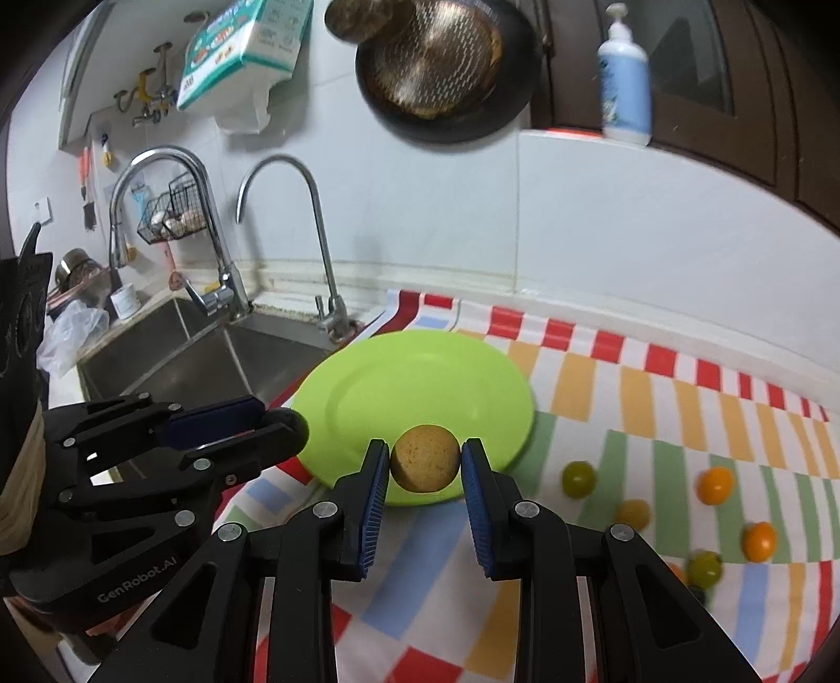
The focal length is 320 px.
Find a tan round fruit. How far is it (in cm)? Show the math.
Pixel: (426, 465)
Edges: (425, 424), (425, 493)
Apparent size = 493 - 424 = 69 px
Actual size ≈ 2.7 cm
Depth = focal length × actual size / apparent size = 320 × 2.7 / 69 = 12.5 cm
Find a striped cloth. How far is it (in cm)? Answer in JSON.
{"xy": [657, 421], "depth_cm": 25.6}
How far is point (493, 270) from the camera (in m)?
0.399
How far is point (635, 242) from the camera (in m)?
0.292
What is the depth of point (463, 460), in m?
0.118
